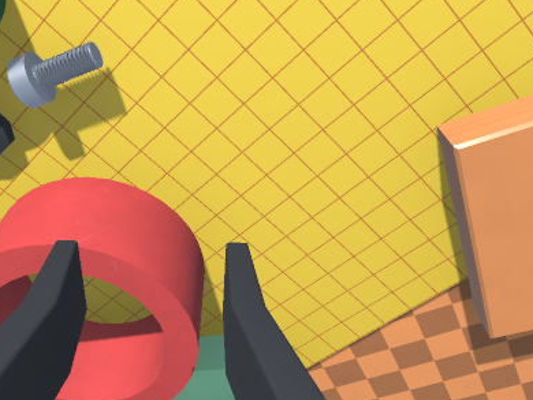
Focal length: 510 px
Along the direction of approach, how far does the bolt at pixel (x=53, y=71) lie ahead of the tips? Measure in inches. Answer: ~3.4 in
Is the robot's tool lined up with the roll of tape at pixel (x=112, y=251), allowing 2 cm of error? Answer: no
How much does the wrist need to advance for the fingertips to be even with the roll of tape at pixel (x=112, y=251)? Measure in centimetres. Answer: ~5.3 cm
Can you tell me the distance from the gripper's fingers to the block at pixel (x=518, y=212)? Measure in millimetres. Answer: ~151 mm
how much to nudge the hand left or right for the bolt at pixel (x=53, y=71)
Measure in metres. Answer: left 0.041 m
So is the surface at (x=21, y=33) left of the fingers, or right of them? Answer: left
